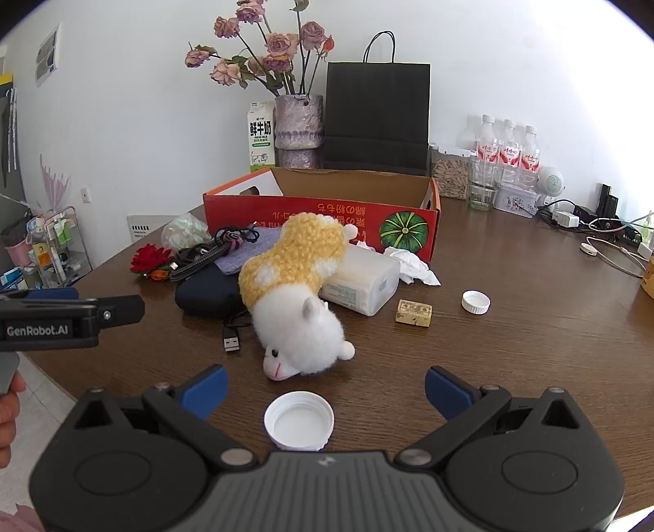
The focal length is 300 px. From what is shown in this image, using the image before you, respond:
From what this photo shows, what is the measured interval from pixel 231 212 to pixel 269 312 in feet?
0.811

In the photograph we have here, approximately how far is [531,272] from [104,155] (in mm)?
1614

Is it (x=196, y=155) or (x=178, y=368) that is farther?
(x=196, y=155)

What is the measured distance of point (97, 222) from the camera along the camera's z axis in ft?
4.131

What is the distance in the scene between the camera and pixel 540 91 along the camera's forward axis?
1.691 ft

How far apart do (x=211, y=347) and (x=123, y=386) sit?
0.087 m

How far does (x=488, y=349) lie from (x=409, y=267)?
12.6cm

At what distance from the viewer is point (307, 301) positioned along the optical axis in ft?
0.647

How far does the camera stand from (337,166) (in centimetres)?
70.9

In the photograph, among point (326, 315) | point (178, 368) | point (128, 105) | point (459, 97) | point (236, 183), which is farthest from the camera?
point (128, 105)

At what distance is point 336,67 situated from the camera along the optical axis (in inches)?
23.08

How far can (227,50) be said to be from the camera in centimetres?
68.8

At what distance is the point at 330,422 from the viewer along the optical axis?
17.4 centimetres

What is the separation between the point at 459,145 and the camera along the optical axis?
0.683 meters

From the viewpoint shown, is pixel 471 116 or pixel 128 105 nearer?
pixel 471 116

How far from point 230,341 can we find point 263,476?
0.678 feet

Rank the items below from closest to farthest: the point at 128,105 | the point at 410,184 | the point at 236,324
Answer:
the point at 236,324 → the point at 410,184 → the point at 128,105

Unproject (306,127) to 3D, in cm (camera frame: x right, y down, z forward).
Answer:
(-5.3, -41.8, 67.8)

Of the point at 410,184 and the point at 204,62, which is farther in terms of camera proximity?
the point at 204,62

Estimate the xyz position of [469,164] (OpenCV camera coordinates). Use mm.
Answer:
(330, -306, 608)

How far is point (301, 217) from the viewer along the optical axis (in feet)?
0.796

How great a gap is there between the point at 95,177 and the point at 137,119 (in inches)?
18.39

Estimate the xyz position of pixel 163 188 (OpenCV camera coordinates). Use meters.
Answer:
(-0.652, -0.426, 1.031)
